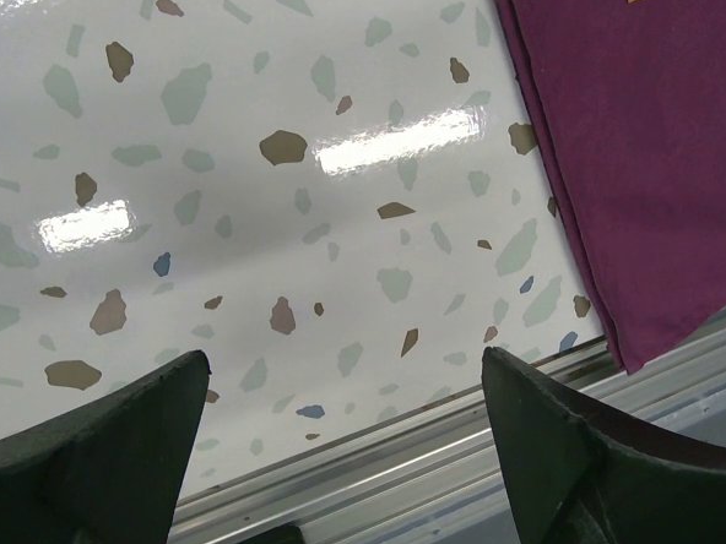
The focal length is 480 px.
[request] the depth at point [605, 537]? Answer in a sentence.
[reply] The camera sees point [605, 537] at a depth of 7.3 centimeters.
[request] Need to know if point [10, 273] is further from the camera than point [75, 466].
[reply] Yep.
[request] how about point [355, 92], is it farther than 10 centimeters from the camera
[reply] Yep.
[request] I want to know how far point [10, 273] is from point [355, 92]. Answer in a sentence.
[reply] A straight line from point [10, 273] to point [355, 92] would be 15.3 centimeters long.
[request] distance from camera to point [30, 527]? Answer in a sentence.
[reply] From the viewpoint of this photo, point [30, 527] is 6.9 centimeters away.
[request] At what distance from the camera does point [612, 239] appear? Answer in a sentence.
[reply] Point [612, 239] lies at roughly 26.8 centimeters from the camera.
